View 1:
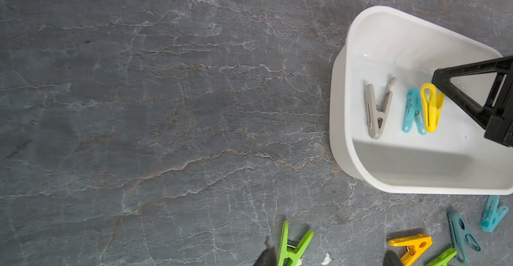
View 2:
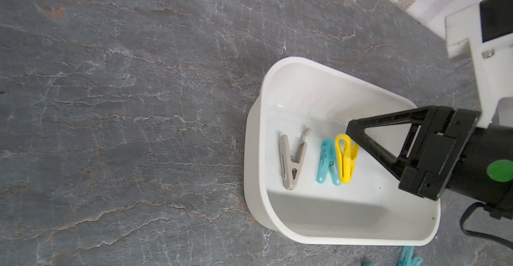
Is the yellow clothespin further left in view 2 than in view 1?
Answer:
Yes
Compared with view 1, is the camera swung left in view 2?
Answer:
No
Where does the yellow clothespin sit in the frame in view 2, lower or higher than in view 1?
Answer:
Lower
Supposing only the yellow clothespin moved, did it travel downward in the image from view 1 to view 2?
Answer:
Yes
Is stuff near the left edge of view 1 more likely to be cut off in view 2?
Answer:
Yes
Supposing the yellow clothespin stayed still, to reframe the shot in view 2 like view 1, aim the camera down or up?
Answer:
Down
